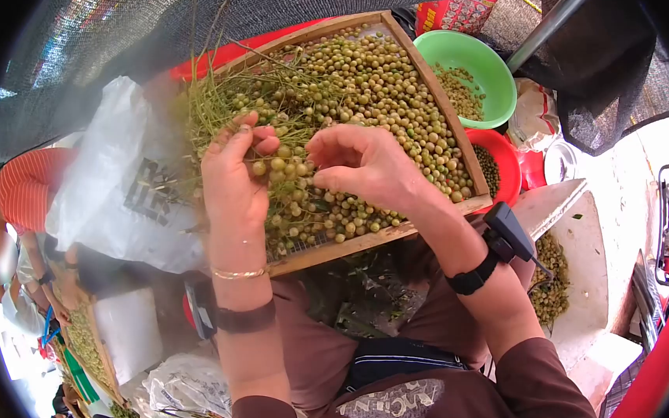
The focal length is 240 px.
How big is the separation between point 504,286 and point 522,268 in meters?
0.09

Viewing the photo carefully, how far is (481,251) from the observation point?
208 millimetres

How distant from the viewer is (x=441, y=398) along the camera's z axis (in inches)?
6.49

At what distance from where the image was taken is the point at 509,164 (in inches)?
22.86

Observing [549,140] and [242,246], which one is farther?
[549,140]

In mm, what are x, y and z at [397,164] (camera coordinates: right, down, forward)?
(54, -38, 200)

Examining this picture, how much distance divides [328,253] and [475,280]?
9.45 inches

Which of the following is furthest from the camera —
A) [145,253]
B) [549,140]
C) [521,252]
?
[549,140]

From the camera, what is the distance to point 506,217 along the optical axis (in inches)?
7.96

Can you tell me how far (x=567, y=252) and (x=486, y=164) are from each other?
1.325 feet

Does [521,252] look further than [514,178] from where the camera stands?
No

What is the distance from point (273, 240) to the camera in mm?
405

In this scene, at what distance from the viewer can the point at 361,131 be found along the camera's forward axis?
0.677 feet

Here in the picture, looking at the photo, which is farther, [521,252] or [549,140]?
[549,140]

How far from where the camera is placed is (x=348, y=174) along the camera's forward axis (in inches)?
8.16

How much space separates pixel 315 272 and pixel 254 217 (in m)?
0.48

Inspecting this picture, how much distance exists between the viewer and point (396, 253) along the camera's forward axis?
670 millimetres

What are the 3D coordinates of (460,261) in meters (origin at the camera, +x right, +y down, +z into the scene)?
(0.127, 0.052, 0.216)

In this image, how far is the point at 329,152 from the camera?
0.789 feet

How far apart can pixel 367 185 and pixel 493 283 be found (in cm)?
16.9

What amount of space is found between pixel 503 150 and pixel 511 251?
22.23 inches

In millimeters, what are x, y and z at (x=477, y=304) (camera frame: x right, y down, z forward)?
(155, 102, 212)

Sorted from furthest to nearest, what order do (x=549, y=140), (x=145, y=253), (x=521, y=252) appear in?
(x=549, y=140) > (x=145, y=253) > (x=521, y=252)
